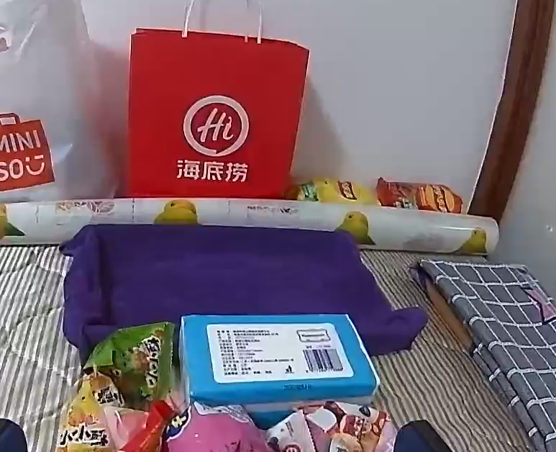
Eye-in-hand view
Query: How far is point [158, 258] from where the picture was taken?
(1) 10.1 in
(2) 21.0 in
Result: 2
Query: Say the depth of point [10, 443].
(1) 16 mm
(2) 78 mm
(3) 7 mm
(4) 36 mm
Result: 2
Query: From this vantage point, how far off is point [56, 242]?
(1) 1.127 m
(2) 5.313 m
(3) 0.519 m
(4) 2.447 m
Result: 3
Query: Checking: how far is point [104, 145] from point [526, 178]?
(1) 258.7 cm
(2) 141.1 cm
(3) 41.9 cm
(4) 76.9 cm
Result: 4
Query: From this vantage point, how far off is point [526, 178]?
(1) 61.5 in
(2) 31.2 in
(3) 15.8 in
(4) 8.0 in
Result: 2
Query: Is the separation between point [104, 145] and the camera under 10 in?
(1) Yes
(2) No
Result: 2
